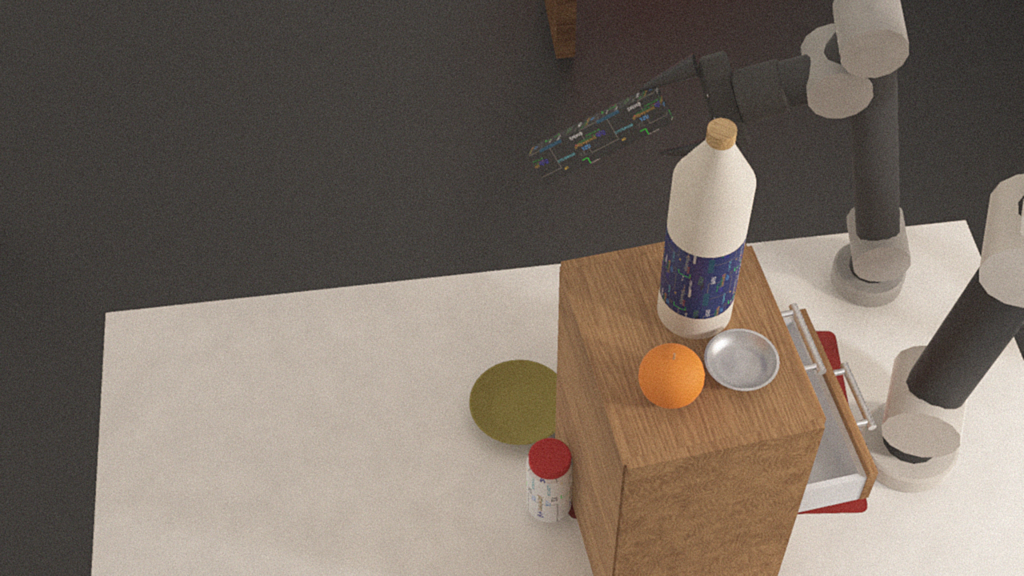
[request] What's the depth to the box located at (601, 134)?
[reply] 1.96 meters.
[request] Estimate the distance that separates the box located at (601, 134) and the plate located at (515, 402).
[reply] 0.42 meters.
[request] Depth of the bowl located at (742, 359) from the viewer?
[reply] 1.64 meters.
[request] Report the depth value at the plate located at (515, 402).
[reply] 2.11 meters.
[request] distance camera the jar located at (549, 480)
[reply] 1.90 meters.
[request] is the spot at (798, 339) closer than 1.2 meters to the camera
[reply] Nope.
